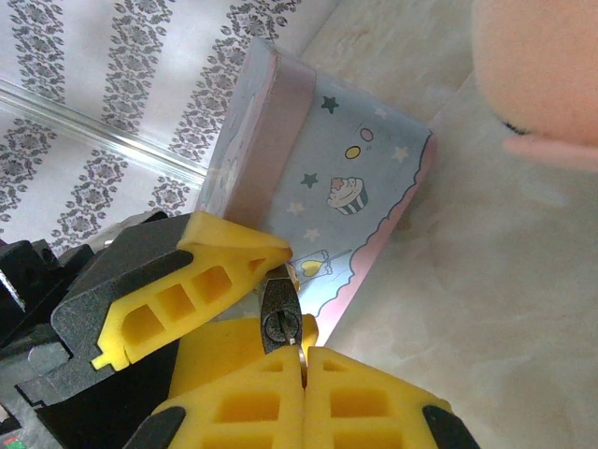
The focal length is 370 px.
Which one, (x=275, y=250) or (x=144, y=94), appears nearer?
(x=275, y=250)

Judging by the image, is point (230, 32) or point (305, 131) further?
point (230, 32)

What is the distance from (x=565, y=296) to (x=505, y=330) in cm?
2.1

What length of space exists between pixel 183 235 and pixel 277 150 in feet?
0.155

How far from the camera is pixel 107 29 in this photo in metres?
0.525

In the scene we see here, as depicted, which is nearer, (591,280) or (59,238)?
(591,280)

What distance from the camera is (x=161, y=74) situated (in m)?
0.585

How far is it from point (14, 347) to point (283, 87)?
0.110 metres

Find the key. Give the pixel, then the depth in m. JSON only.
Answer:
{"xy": [302, 360], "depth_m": 0.083}

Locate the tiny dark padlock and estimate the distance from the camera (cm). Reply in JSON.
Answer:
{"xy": [280, 318], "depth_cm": 11.7}

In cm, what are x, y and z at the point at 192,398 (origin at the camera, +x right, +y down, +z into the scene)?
(-2.0, 3.1, 6.7)

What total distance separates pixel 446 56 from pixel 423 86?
19 mm

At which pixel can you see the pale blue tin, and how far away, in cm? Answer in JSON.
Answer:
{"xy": [327, 178], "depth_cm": 14.4}

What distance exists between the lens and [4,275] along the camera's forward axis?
0.107 metres

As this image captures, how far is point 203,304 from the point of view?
0.109 meters

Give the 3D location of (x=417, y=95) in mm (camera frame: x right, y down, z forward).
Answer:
(69, -77, 214)

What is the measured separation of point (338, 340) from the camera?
19.7 centimetres

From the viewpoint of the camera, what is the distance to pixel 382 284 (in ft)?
0.596

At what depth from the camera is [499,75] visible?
6.5cm

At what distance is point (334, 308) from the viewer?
175 mm
